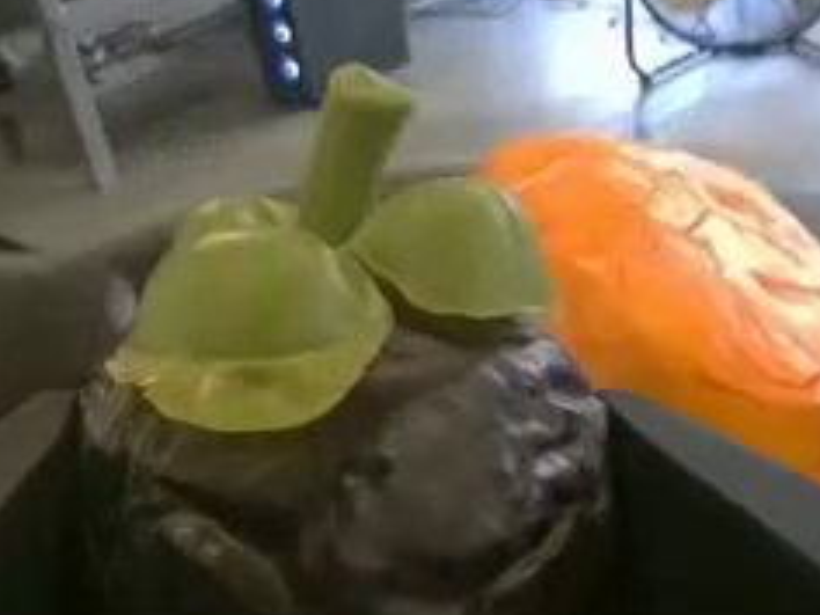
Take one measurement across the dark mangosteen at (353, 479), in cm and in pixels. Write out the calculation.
True span ≈ 4.6 cm
Edge pixels: (81, 531), (611, 431)
Apparent span = sqrt((611 - 81)^2 + (531 - 431)^2) = 539 px
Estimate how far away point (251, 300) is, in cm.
9.2
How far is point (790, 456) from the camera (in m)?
0.131
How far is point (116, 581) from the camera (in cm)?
9.0
